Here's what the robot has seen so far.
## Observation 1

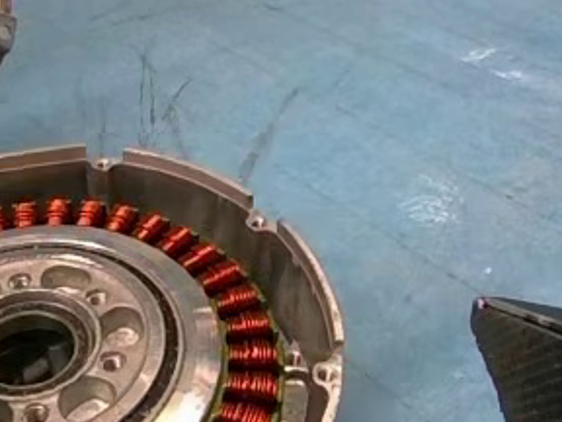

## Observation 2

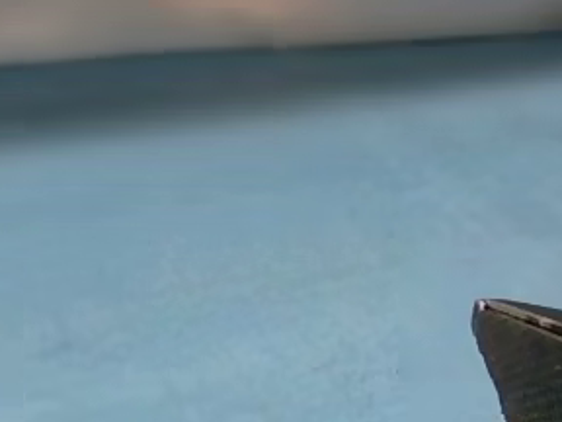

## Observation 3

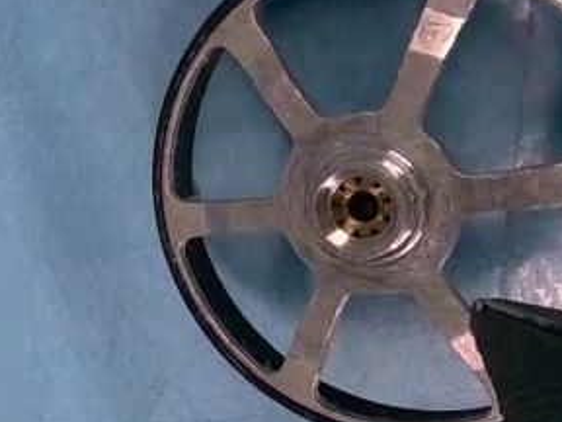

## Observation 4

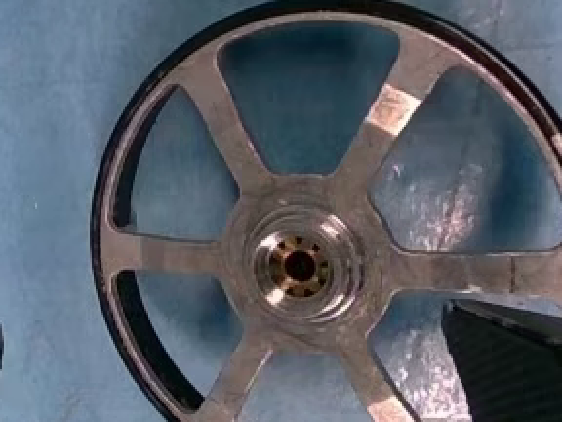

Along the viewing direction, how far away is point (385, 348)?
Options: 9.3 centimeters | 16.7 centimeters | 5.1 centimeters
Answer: 16.7 centimeters
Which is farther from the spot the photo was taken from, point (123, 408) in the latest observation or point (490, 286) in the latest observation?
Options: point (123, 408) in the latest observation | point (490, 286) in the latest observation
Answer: point (123, 408) in the latest observation
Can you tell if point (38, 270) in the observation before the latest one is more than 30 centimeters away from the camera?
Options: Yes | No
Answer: No
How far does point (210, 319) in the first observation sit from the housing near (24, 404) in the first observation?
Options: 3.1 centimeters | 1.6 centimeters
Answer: 3.1 centimeters
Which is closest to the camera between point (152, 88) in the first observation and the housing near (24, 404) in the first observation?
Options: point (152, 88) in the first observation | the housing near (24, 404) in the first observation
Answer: the housing near (24, 404) in the first observation
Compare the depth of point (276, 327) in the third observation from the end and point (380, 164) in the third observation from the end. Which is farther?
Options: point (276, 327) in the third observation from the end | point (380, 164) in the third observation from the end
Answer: point (380, 164) in the third observation from the end
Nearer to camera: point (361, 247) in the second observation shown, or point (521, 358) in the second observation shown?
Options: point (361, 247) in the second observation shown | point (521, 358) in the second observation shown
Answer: point (521, 358) in the second observation shown
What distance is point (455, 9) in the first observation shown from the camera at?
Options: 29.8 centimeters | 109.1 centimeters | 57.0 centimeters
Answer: 29.8 centimeters
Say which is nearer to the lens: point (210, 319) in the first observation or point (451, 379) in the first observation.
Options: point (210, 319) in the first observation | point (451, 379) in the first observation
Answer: point (210, 319) in the first observation
